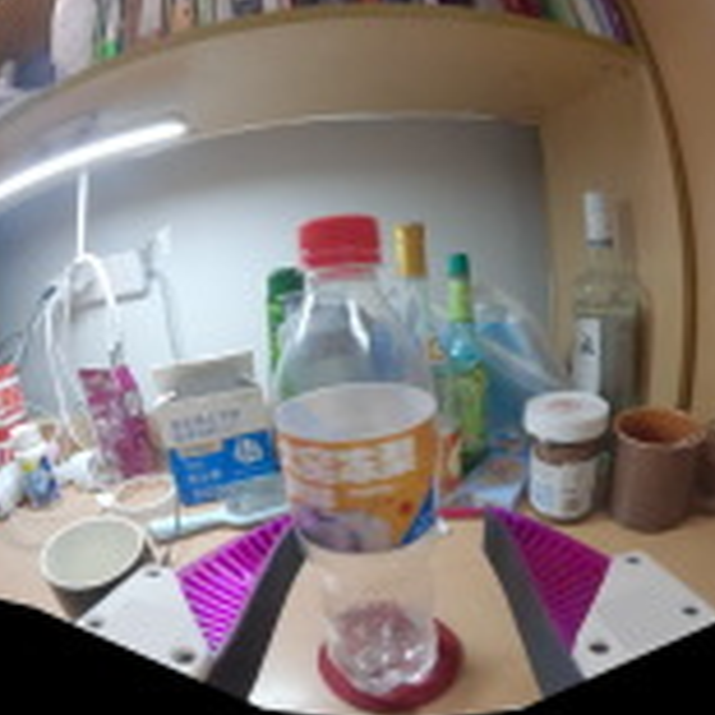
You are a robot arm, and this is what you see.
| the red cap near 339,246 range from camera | 0.12 m |
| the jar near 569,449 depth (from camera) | 0.31 m |
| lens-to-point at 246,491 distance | 0.44 m |
